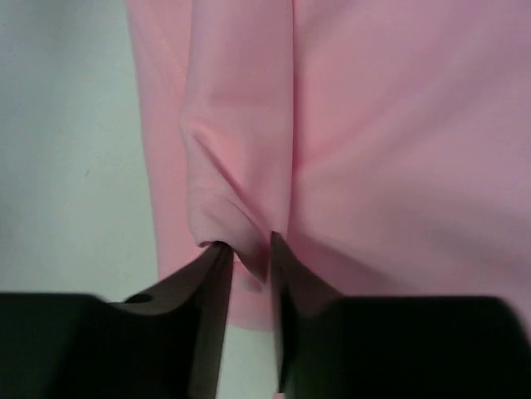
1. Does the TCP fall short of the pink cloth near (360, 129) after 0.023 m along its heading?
yes
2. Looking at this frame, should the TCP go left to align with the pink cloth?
no
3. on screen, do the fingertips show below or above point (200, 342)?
above
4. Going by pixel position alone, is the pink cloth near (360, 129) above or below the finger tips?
above
